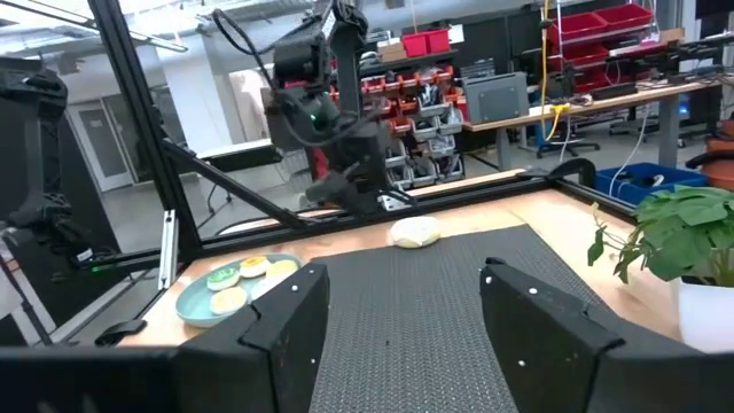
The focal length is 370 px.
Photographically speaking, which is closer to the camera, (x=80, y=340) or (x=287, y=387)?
(x=287, y=387)

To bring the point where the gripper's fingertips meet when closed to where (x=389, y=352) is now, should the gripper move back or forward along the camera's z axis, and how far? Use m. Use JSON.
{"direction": "forward", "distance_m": 0.259}

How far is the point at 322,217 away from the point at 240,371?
28.10 inches

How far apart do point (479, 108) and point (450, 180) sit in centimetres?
46.4

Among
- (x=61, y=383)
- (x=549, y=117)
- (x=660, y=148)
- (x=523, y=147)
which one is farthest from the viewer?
(x=523, y=147)

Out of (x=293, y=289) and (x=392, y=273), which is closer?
(x=293, y=289)

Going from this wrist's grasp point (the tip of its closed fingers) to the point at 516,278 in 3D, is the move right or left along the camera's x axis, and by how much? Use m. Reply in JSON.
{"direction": "right", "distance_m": 0.025}

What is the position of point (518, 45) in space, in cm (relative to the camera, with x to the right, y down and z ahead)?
(164.5, -179.0, 404.4)

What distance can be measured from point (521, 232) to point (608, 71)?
3921mm

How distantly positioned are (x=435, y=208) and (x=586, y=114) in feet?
6.400

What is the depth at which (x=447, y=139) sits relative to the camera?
2.255 metres

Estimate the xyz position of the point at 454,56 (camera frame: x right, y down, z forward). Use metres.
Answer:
(0.510, -0.901, 2.195)

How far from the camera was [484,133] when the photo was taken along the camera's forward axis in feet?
8.787

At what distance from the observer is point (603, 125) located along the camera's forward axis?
14.301 feet

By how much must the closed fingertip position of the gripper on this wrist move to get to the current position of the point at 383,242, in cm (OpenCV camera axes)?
(1.5, 3.9, 52.2)

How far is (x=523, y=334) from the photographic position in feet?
0.266

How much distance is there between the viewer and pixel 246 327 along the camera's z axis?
0.213 ft

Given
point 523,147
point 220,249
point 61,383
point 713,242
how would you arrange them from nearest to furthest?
1. point 61,383
2. point 713,242
3. point 220,249
4. point 523,147

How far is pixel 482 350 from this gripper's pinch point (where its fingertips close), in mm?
278

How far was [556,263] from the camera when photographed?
463 mm

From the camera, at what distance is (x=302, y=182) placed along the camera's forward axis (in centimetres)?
284.0

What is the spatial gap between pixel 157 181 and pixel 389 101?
172.3 cm

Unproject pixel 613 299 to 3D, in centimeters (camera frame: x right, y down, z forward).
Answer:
(25.0, 9.3, 37.7)

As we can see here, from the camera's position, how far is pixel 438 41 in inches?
85.25

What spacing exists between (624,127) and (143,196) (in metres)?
5.367

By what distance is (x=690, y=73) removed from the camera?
2.493m
